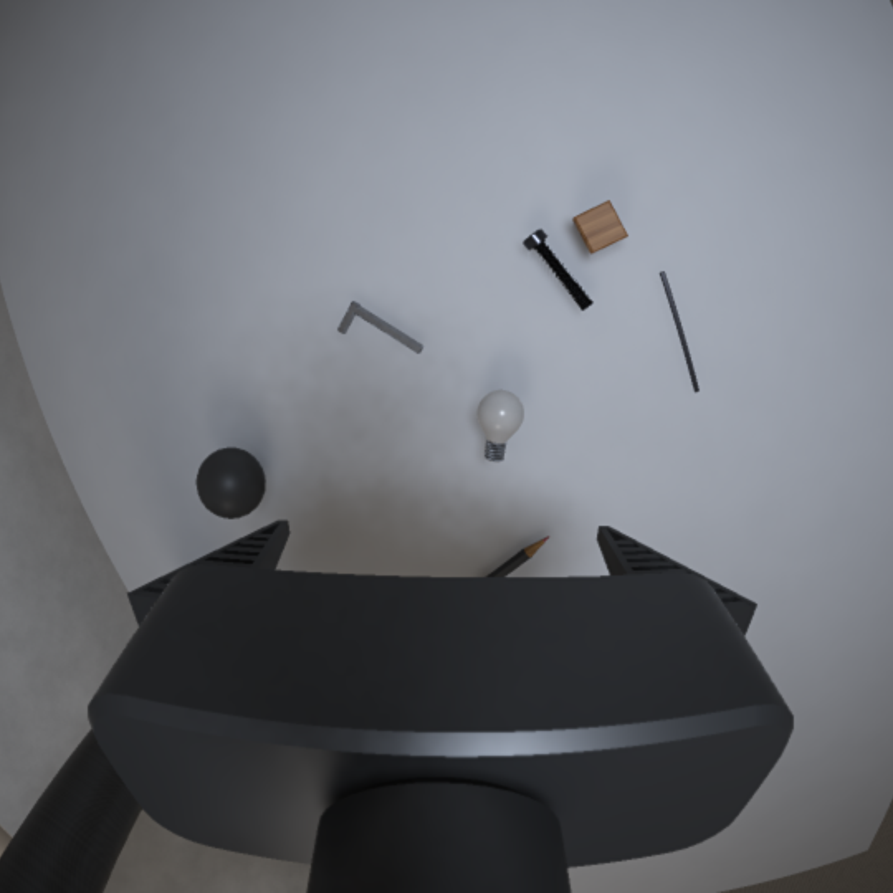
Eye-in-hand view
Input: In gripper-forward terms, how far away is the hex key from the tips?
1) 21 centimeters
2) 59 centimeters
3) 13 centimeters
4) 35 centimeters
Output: 1
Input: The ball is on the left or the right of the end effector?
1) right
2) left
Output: 2
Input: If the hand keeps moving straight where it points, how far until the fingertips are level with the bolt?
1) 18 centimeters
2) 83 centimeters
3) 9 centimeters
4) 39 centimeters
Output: 1
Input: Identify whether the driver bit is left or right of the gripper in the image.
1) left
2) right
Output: 2
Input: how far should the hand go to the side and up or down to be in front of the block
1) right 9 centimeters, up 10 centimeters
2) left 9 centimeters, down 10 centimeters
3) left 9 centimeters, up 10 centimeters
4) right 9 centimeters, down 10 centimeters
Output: 1
